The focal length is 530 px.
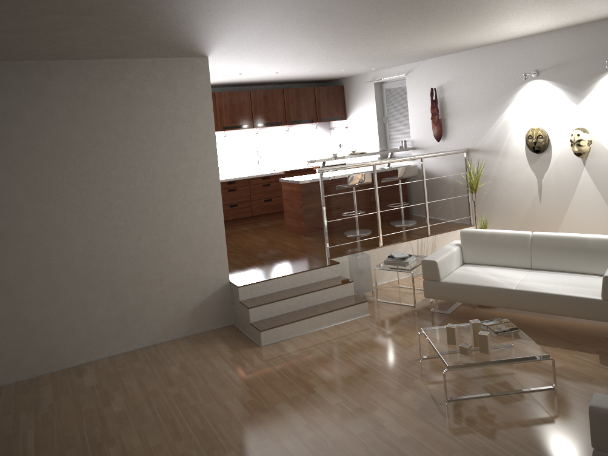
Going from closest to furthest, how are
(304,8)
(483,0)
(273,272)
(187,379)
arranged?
(304,8) → (483,0) → (187,379) → (273,272)

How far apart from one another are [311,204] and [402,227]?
131 cm

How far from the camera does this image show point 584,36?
529 cm

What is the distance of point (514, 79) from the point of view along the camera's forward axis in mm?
6164

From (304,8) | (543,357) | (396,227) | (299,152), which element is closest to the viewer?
(304,8)

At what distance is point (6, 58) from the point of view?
14.2 feet

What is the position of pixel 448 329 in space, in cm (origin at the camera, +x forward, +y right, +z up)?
(420, 109, -75)

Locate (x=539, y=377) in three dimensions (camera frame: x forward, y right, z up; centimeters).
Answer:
(413, 174, -109)

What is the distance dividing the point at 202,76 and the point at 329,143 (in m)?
5.13

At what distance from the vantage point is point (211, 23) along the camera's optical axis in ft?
12.0

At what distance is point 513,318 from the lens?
17.2 feet

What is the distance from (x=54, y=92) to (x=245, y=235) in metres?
3.87

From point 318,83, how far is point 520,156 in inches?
184

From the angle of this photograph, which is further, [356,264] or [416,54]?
[416,54]

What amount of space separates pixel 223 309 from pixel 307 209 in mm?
2264

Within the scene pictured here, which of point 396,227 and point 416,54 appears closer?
point 416,54

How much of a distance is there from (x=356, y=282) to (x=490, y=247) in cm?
151

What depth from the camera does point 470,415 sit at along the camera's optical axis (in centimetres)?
374

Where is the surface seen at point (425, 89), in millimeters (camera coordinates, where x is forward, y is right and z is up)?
(7566, 1789, 2011)

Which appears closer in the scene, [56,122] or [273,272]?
[56,122]

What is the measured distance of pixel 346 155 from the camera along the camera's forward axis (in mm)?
7623

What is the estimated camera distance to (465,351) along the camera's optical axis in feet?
13.2

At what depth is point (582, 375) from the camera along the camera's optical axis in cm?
410
